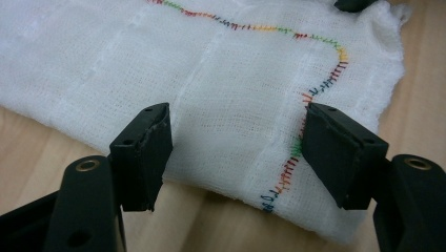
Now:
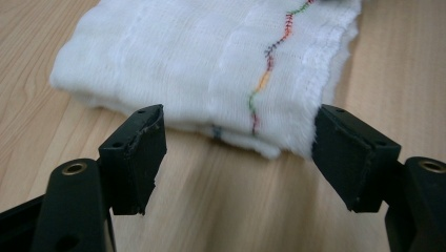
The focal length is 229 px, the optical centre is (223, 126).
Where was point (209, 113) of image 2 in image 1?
moved
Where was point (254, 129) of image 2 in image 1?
moved
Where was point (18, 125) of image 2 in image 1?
out of view
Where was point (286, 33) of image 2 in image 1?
moved
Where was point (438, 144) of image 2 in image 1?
out of view
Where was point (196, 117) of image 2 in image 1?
moved
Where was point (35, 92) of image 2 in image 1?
[1, 127]
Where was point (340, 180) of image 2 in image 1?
on the gripper
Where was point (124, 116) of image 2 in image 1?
hidden
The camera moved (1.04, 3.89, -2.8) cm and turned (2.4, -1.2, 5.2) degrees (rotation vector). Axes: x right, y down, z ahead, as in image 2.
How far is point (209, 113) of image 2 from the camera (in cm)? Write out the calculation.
In image 1: it moved, so can't triangulate
Estimated depth ≈ 11.3 cm
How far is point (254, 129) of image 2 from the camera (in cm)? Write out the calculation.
In image 1: it moved, so can't triangulate
Estimated depth ≈ 10.8 cm
